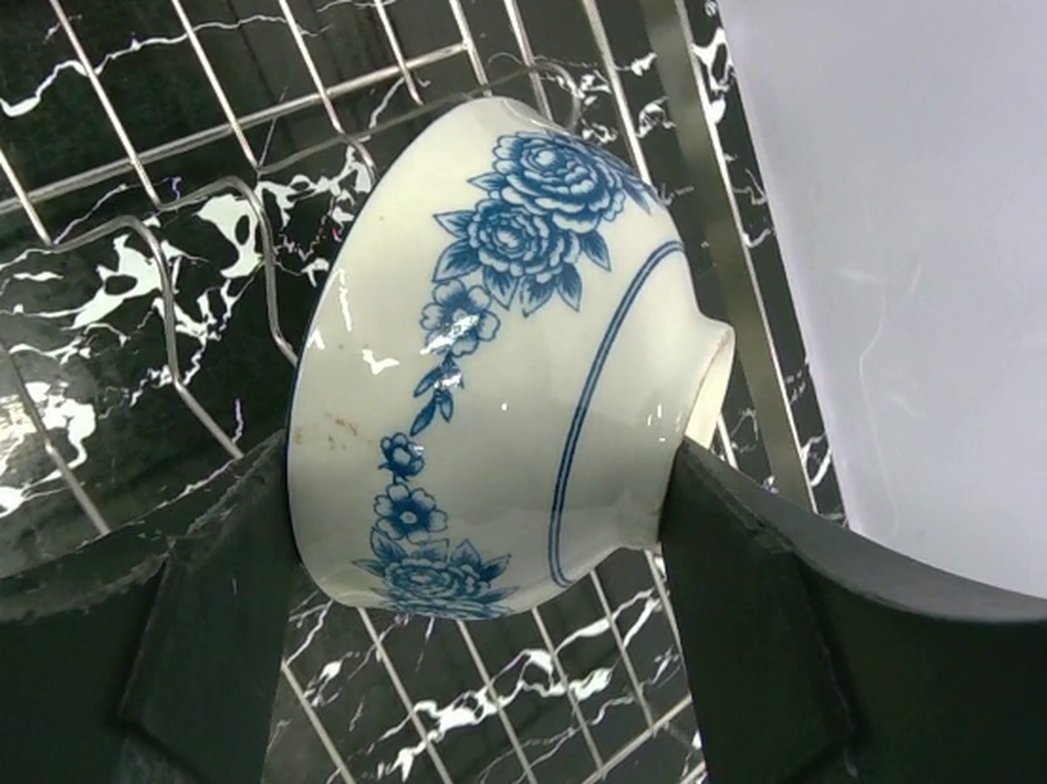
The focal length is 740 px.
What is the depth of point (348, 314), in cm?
11.6
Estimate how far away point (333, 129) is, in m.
0.263
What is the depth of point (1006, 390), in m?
0.317
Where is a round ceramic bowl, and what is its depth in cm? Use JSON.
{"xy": [511, 365], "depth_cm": 11.5}
